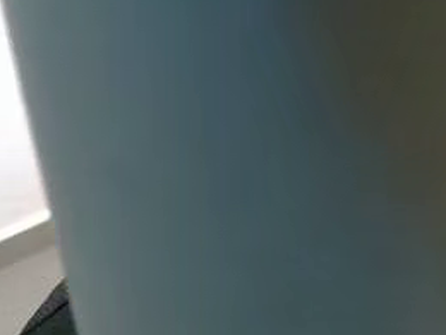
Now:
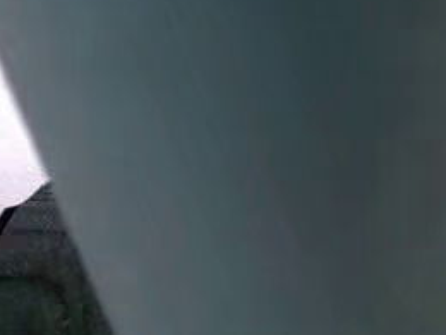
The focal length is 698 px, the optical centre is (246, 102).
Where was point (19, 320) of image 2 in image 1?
on the gripper
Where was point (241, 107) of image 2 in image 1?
out of view
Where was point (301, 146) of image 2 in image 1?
out of view
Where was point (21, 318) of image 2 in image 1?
on the gripper
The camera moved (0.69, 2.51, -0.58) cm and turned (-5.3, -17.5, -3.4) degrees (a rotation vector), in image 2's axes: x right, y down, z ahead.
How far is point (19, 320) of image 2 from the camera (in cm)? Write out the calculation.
In image 1: it moves with the camera, so can't triangulate
Estimated depth ≈ 6.8 cm
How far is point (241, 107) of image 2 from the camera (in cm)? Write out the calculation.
In image 1: out of view, so can't triangulate
Estimated depth ≈ 5.2 cm
